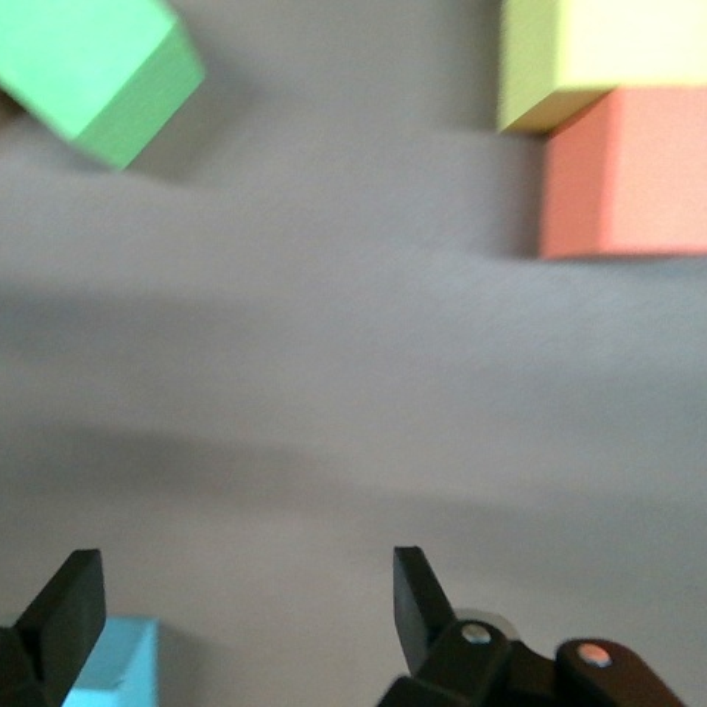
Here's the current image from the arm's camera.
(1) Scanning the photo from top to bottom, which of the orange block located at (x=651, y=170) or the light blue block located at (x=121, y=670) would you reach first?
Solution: the orange block
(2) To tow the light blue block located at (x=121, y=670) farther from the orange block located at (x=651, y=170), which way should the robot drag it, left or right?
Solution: left
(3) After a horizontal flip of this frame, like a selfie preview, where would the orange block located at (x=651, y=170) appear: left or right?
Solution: left
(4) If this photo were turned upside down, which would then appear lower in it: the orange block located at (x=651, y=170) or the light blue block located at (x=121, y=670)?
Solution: the orange block
